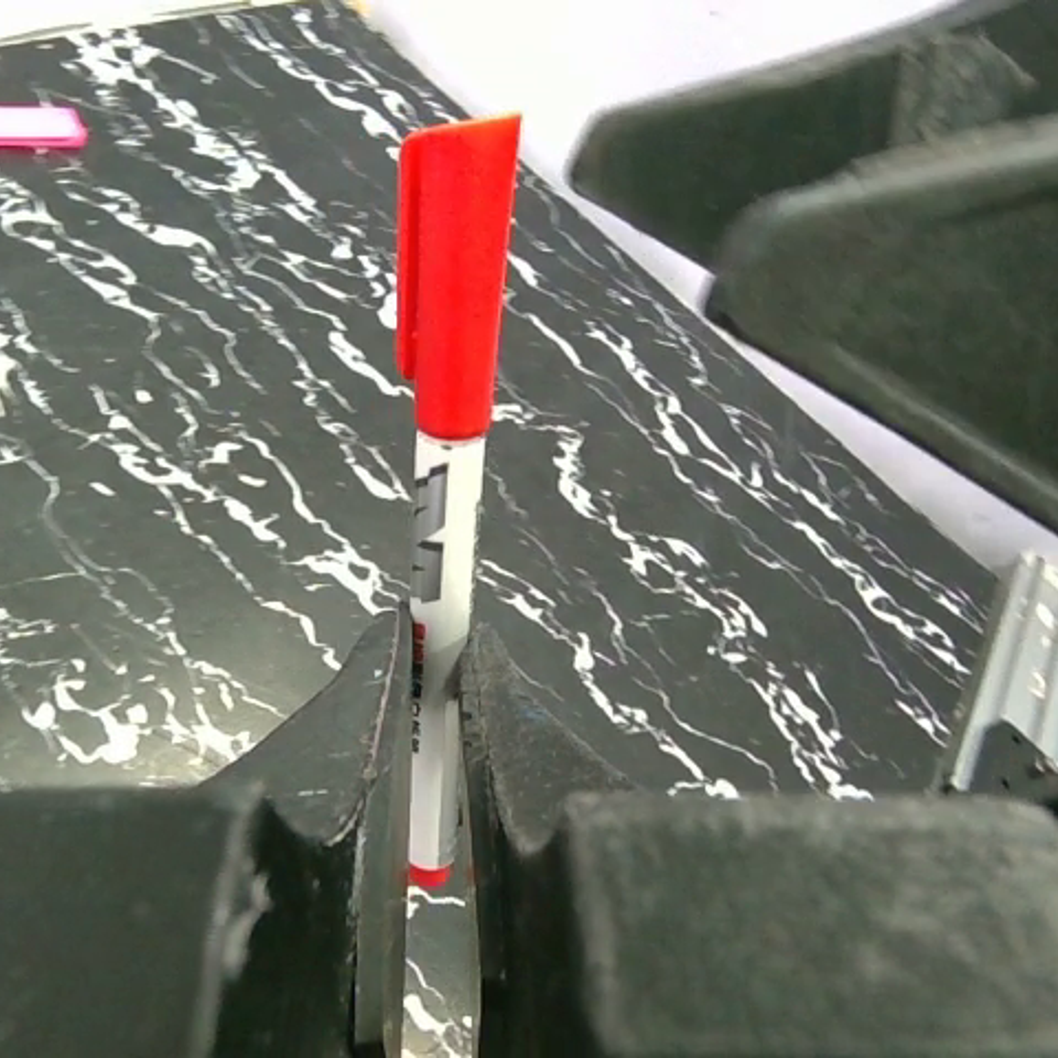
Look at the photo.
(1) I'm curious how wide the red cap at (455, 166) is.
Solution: 1.4 cm
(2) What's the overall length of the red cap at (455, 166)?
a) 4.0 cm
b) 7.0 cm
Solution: a) 4.0 cm
